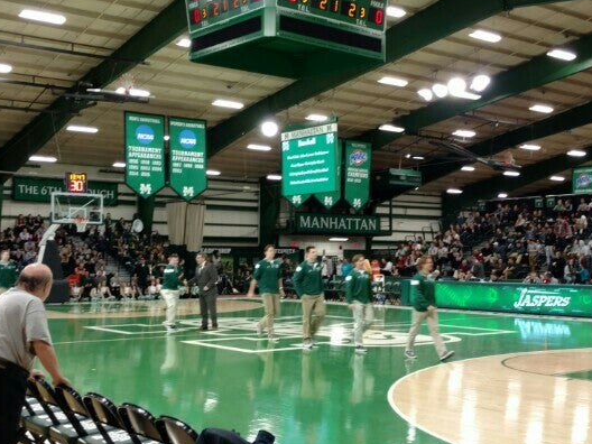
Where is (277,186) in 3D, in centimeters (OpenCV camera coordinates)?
(-86, -170, 3834)

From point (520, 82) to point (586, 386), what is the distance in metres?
15.8

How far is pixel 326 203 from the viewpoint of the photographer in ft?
74.7

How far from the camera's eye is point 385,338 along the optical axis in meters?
16.5

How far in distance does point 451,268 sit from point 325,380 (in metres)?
21.1

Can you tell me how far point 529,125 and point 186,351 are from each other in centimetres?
2186

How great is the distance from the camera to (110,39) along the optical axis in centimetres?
2133

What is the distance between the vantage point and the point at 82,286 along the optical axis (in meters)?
29.8

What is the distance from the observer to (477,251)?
3267 cm

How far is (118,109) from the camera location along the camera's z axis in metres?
27.3

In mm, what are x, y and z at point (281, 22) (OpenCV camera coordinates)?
(-152, -2261, 9075)

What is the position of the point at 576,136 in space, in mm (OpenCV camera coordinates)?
(12046, -3689, 33144)

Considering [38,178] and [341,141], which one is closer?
[341,141]

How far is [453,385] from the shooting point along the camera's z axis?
10.1m

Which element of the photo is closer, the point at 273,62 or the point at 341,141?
the point at 273,62

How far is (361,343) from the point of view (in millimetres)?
13944

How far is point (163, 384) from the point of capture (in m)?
10.3

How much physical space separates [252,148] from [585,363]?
22188 millimetres

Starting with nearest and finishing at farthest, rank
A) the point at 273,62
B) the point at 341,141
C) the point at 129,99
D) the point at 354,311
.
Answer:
the point at 273,62 → the point at 354,311 → the point at 129,99 → the point at 341,141

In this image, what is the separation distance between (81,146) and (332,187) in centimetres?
1605

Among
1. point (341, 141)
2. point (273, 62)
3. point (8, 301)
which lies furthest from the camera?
point (341, 141)

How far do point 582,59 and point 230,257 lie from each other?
21.2 metres

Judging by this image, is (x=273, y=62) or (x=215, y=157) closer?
(x=273, y=62)
